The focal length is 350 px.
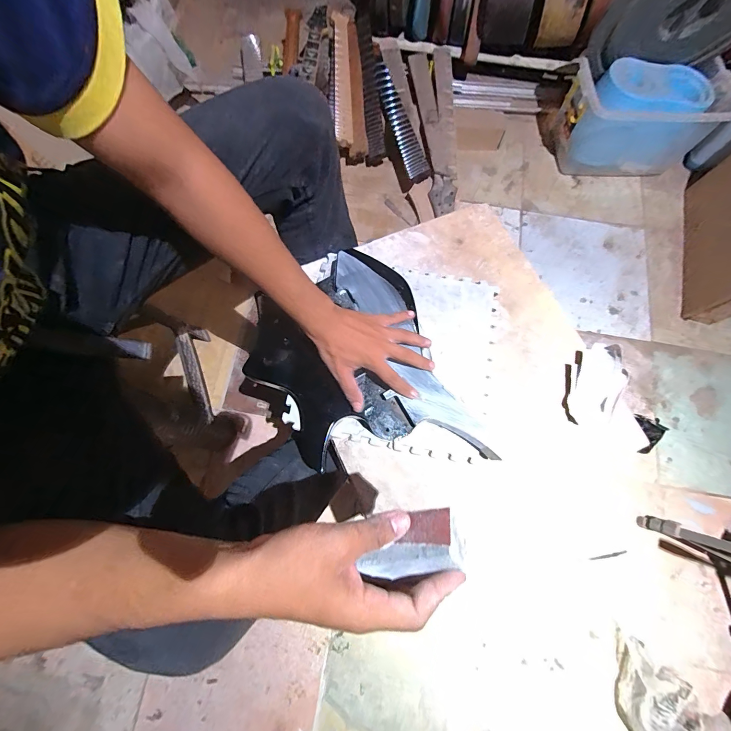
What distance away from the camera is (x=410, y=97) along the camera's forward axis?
1140mm

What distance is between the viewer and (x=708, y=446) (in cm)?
93.9

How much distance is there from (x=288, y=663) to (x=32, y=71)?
39.92 inches

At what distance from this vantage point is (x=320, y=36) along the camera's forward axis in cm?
114.6

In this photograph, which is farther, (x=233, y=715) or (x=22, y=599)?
(x=233, y=715)

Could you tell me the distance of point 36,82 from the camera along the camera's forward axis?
0.685 ft

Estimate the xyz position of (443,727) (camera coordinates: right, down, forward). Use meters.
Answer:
(0.172, 0.795, 0.763)

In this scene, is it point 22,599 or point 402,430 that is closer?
point 22,599

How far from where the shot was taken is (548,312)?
0.600 meters

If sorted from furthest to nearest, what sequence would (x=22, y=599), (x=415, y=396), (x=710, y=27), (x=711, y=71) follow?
(x=711, y=71), (x=710, y=27), (x=415, y=396), (x=22, y=599)

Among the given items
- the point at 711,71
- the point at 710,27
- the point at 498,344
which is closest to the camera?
the point at 498,344

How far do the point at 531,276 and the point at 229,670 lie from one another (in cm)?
105.3

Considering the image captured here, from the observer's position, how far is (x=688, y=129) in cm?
99.0

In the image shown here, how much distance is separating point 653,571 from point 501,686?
0.462 meters

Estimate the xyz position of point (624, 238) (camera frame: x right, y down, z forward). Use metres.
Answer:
(0.819, -0.403, 1.099)

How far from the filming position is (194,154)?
0.307 m

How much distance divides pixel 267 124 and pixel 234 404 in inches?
28.17

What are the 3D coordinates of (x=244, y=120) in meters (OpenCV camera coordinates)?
(-0.141, -0.286, 0.406)

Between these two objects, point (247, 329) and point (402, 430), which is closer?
point (402, 430)

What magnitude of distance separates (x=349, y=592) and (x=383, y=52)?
1566mm

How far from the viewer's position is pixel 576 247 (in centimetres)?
109.1

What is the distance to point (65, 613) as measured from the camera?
226 mm

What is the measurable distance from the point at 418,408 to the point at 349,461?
0.135 metres
